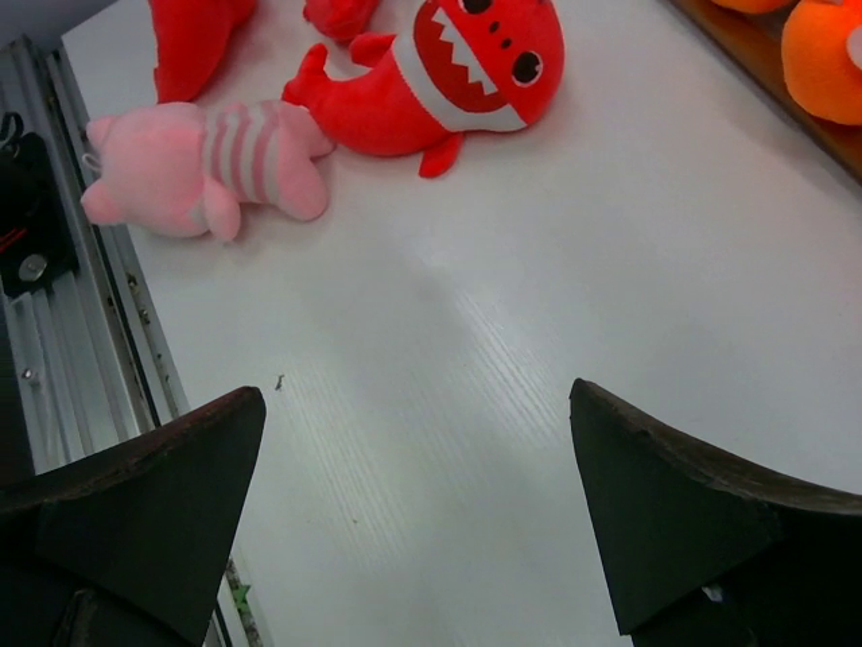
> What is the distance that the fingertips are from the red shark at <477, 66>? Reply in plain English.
About 29.9 centimeters.
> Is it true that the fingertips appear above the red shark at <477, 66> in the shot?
No.
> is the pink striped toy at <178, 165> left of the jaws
yes
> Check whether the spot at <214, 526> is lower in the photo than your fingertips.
Yes.
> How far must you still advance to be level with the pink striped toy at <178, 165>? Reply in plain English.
Roughly 27.1 centimeters.
